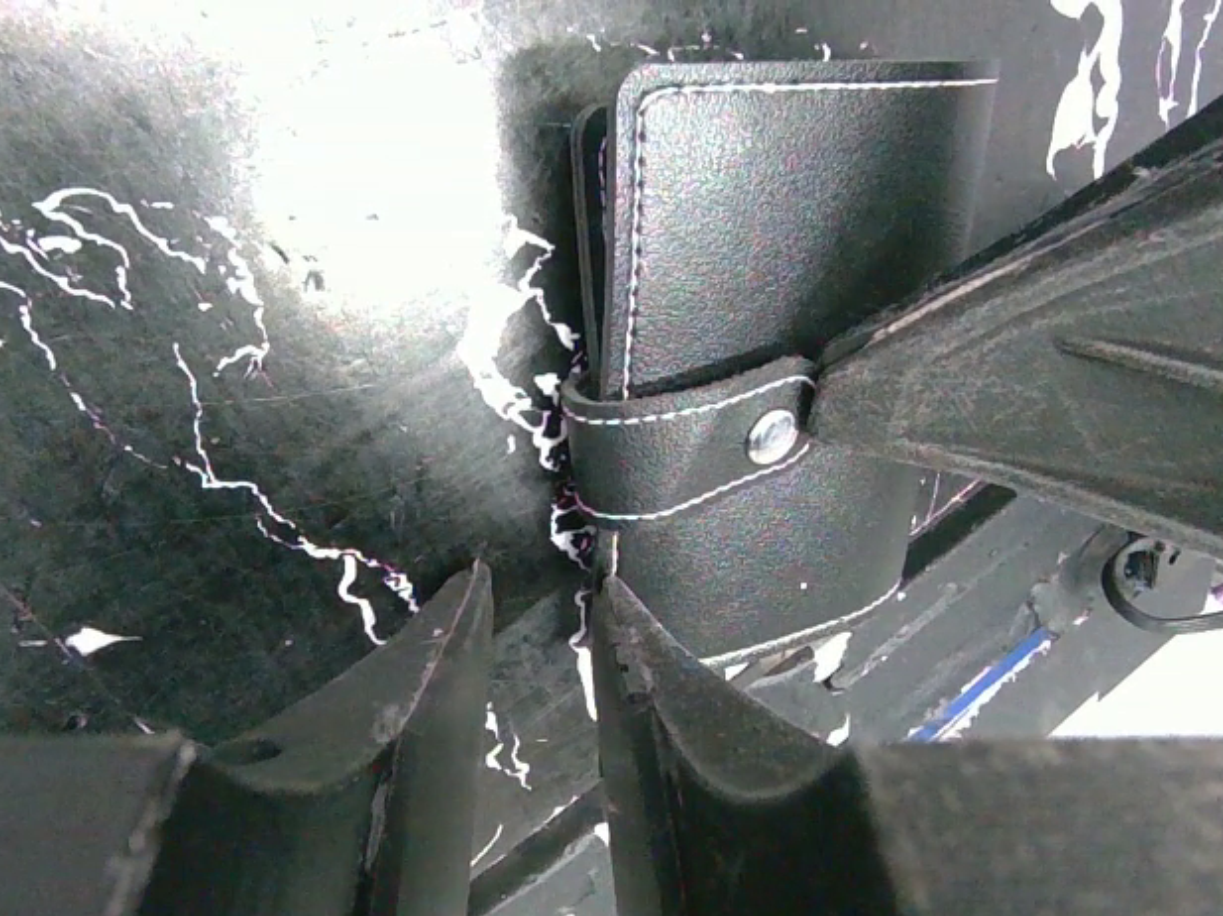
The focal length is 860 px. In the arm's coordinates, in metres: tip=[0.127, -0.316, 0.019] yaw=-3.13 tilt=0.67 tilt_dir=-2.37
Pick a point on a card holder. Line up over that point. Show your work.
Card holder: at (793, 169)
Going straight down, the gripper lands at: (518, 571)
Gap right in the picture ≈ 0.033 m
Gap up in the picture ≈ 0.069 m
Picture right, in the arm's axes = (cos(yaw), sin(yaw)) = (cos(-3.13), sin(-3.13)) = (-1.000, -0.012)
Picture up, in the arm's axes = (-sin(yaw), cos(yaw)) = (0.012, -1.000)
Move = gap right × picture right + gap up × picture up = 0.033 × (-1.000, -0.012) + 0.069 × (0.012, -1.000) = (-0.032, -0.069) m
Target = tip + move = (0.127, -0.316) + (-0.032, -0.069) = (0.095, -0.385) m
Length of the move = √((-0.032)² + (-0.069)²) = 0.076 m
Already lined up (within 0.02 m)? 0.076 ≥ 0.02, so no
